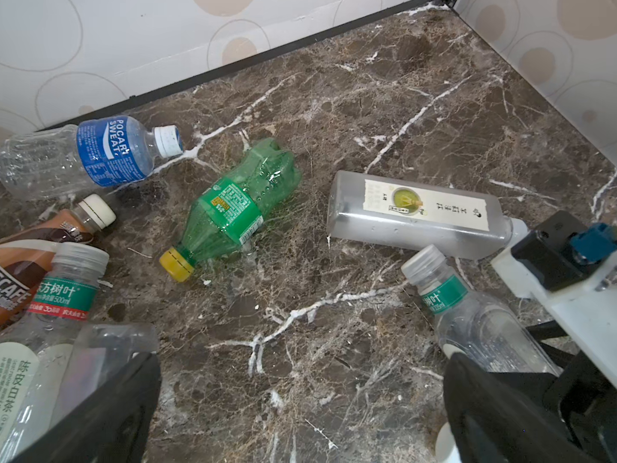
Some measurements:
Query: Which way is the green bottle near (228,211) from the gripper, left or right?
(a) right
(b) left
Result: b
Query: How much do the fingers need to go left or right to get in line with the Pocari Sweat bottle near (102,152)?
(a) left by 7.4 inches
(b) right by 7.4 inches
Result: a
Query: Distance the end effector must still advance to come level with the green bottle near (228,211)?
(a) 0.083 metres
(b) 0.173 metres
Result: b
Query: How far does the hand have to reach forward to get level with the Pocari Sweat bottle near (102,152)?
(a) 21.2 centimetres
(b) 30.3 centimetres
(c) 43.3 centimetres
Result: a
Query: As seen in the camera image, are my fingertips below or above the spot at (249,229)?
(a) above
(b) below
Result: b
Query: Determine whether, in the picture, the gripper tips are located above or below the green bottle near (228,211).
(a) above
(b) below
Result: b
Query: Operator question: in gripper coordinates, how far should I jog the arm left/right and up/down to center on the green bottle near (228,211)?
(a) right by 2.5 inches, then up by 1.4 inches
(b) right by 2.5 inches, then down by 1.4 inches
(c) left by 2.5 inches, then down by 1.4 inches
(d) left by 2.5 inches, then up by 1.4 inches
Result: c
